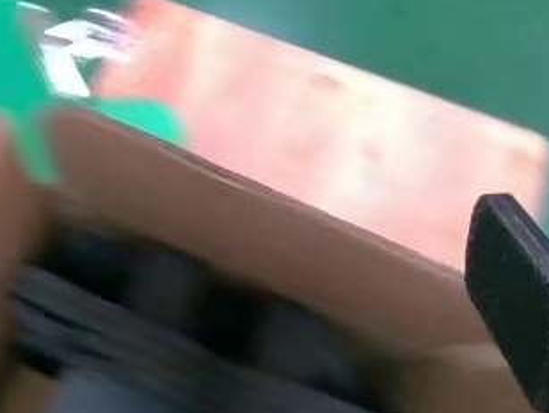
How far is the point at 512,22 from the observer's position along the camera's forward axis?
2.061ft

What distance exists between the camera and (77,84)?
54.7 centimetres

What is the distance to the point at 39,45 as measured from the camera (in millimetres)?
547

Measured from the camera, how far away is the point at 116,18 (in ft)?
1.859

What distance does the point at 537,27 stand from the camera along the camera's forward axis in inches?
24.85
